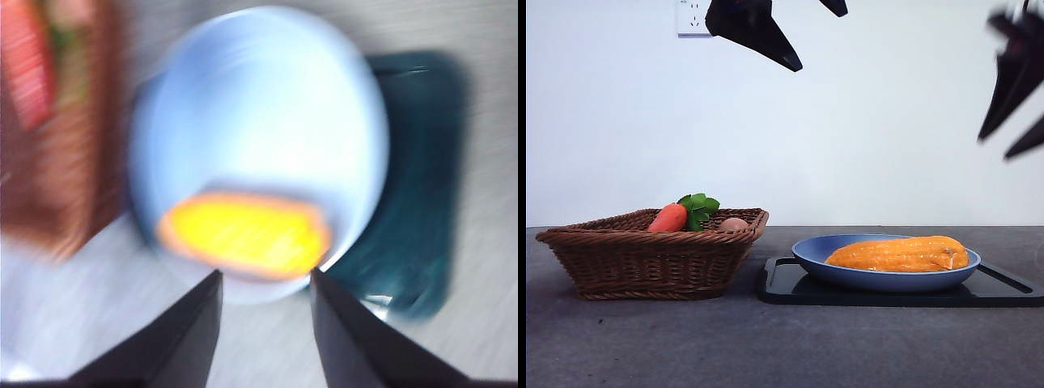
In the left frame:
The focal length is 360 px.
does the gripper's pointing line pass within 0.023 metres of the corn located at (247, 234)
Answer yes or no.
no
